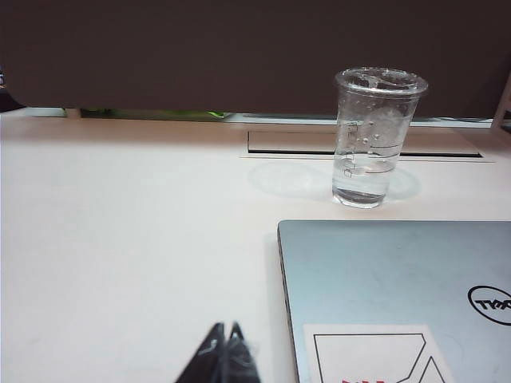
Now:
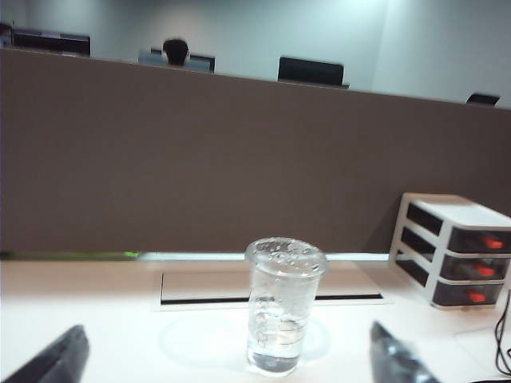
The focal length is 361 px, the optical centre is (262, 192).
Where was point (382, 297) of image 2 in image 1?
[481, 156]
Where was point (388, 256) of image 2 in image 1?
[491, 123]
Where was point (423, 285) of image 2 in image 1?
out of view
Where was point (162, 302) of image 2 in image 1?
[249, 151]
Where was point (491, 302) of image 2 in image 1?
out of view
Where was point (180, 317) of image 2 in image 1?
[266, 162]
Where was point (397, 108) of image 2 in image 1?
out of view
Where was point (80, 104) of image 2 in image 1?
out of view
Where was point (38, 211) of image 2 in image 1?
[132, 68]
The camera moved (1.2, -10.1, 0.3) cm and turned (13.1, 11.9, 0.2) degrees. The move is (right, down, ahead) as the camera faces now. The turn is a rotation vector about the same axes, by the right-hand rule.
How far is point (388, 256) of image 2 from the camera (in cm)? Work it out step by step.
Match in image 1: (491, 123)
Lens distortion: small
With the camera's turn undone = (491, 123) rotated by (-13.1, -11.9, -0.2) degrees = (394, 209)
Disparity in y = 209 - 256 = -47 px
Pixels from centre = 209 - 192 = 17 px
Depth = (focal length * move down - pixels from centre * move ahead) / disparity = (361 * (-10.1) - 17 * 0.3) / (-47) = (-3646.1 - 5.1) / (-47) = -3651.2 / (-47) = 77.7 cm
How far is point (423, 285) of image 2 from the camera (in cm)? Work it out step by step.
Match in image 1: out of view, so can't triangulate
Depth by eye ~ 65.4 cm
